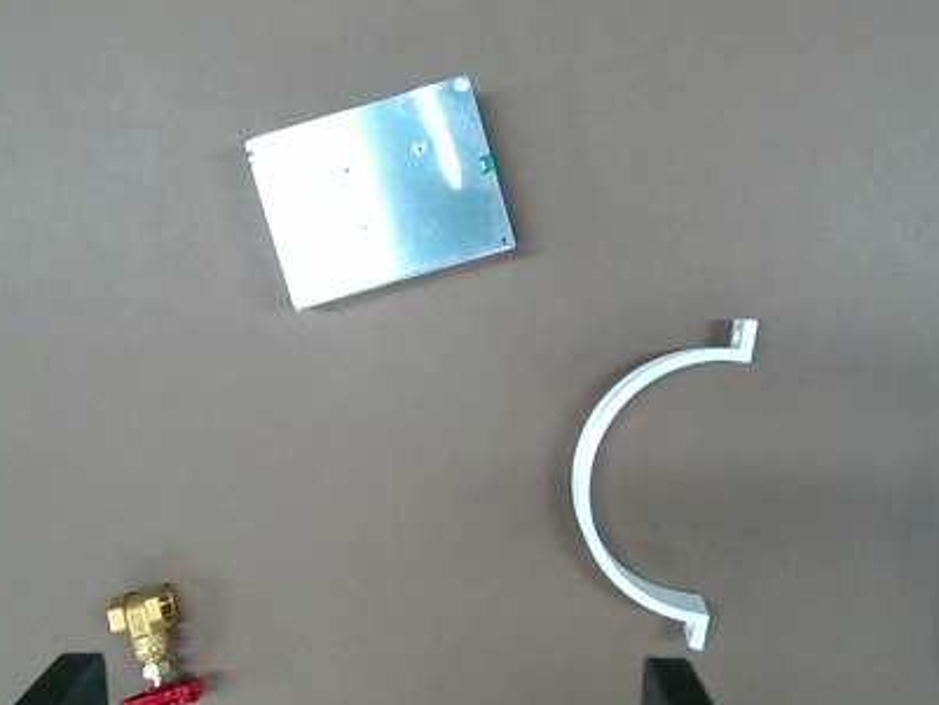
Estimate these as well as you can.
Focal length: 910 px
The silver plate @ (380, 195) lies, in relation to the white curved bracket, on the left side of it in the image.
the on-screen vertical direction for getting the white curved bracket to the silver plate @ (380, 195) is up
